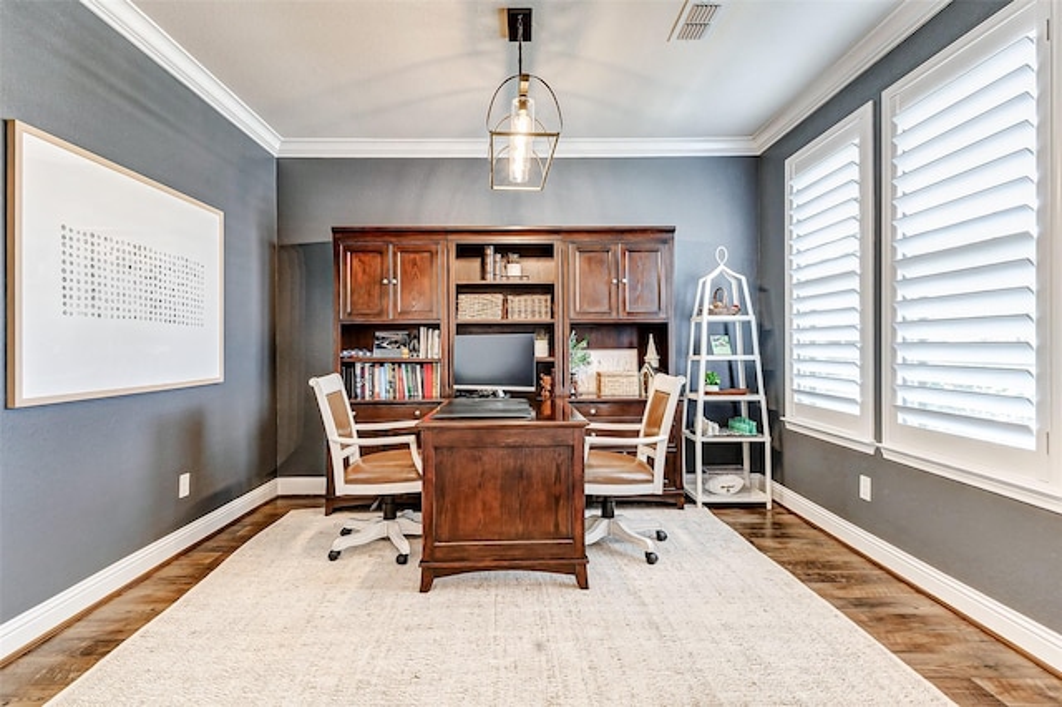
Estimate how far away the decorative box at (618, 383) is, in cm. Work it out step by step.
Endpoints: (597, 385), (640, 385)
Actual size ≈ 31.4 cm
Size in pixels = 640 − 597 = 43 px
Focal length ≈ 570 px
Distance = focal length × actual size / size in pixels = 570 × 31.4 / 43 = 416.2 cm
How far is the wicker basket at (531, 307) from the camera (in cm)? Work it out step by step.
Endpoints: (504, 307), (552, 307)
Actual size ≈ 34.6 cm
Size in pixels = 552 − 504 = 48 px
Distance = focal length × actual size / size in pixels = 570 × 34.6 / 48 = 410.9 cm
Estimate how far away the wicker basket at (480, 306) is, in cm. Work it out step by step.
Endpoints: (456, 306), (504, 306)
Actual size ≈ 34.2 cm
Size in pixels = 504 − 456 = 48 px
Distance = focal length × actual size / size in pixels = 570 × 34.2 / 48 = 406.1 cm
